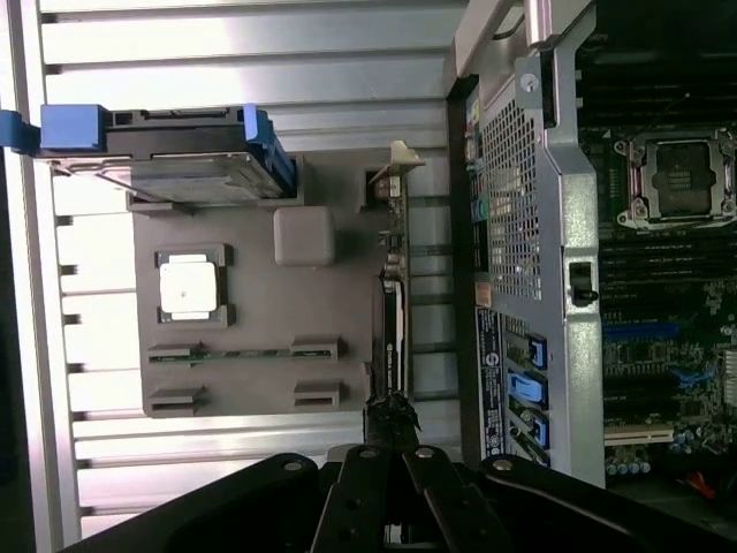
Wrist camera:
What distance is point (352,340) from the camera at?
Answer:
14.3 inches.
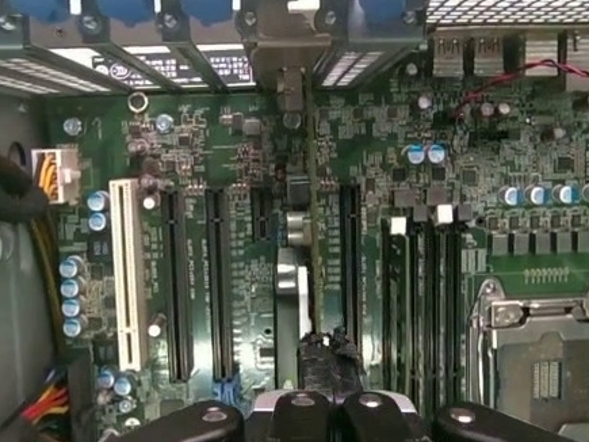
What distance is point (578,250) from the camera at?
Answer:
9.8 inches.
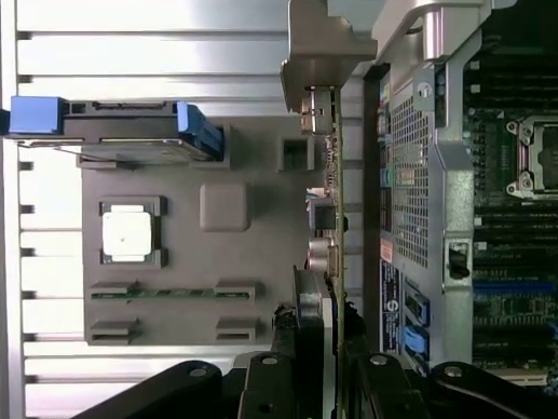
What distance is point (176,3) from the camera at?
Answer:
15.2 inches.
